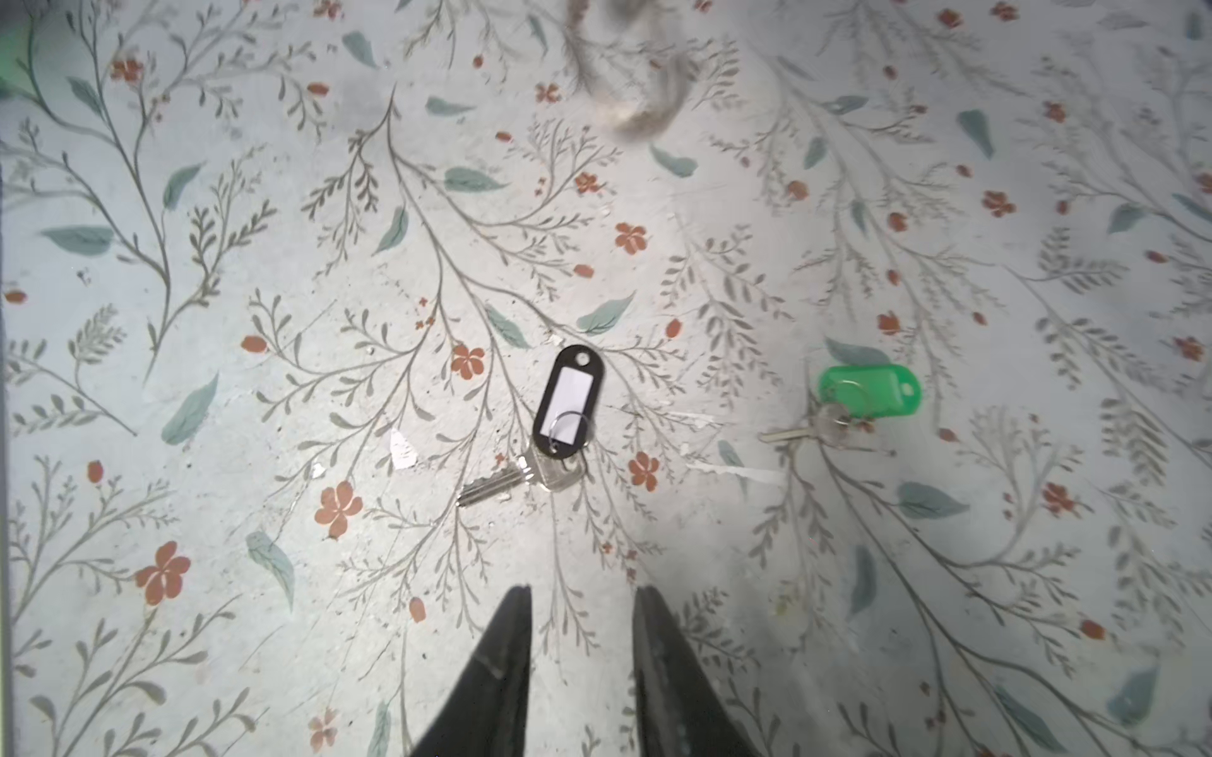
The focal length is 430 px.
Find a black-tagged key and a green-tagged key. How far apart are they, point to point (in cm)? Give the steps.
Black-tagged key: at (565, 405), depth ~ 18.2 cm
Green-tagged key: at (865, 395), depth ~ 18.9 cm
Gap in the image plane ~ 13.3 cm
Depth gap = 18.9 - 18.2 = 0.7 cm
Total distance = sqrt(gap in the image plane**2 + depth gap**2) = sqrt(13.3**2 + 0.7**2) = 13.3 cm
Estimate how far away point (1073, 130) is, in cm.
24.4
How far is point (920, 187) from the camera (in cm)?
22.8
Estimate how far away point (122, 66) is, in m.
0.22
